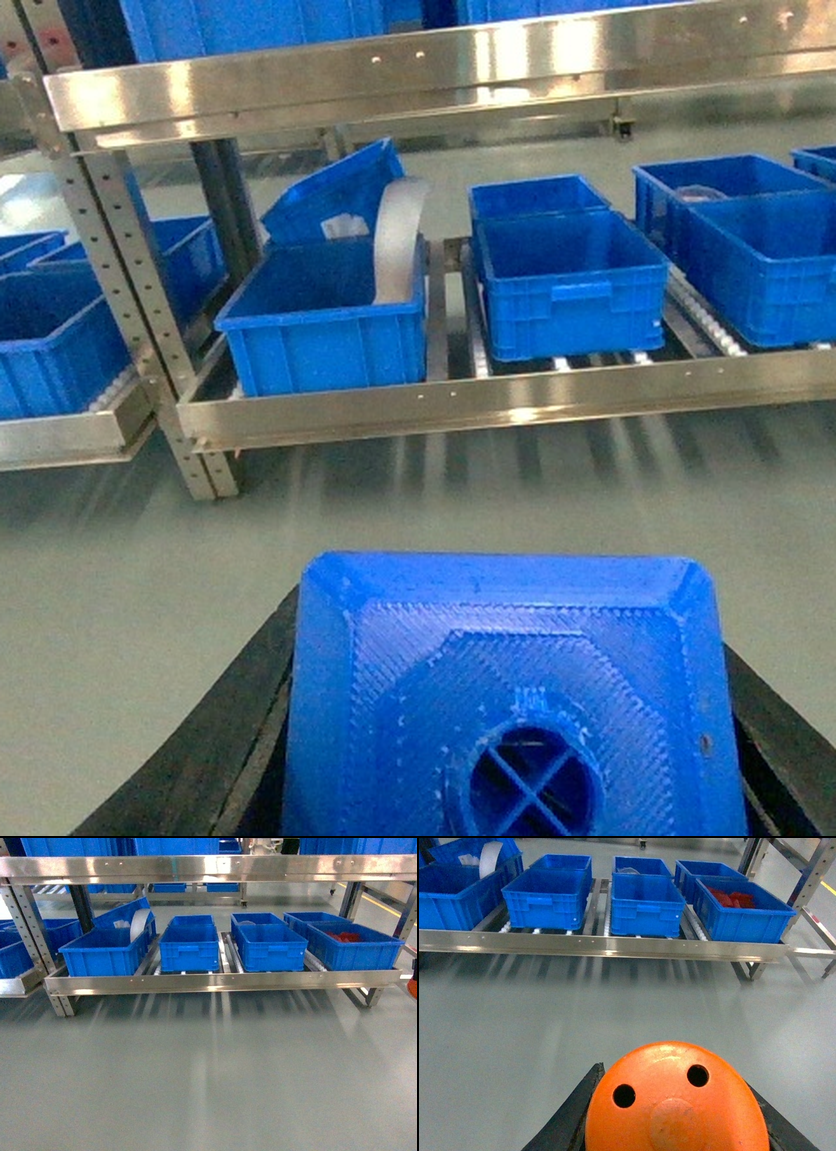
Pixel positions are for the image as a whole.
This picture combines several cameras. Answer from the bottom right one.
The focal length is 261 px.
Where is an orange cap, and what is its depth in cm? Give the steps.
Pixel: (676, 1099)
Opposite edges: (592, 1096), (754, 1096)
Span in pixels = 754 − 592 = 162 px
Real span ≈ 4.4 cm
Depth = focal length × real span ÷ span in pixels = 261 × 4.4 ÷ 162 = 7.1 cm
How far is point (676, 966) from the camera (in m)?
1.613
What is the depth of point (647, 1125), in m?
0.064
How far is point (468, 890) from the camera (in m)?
1.072
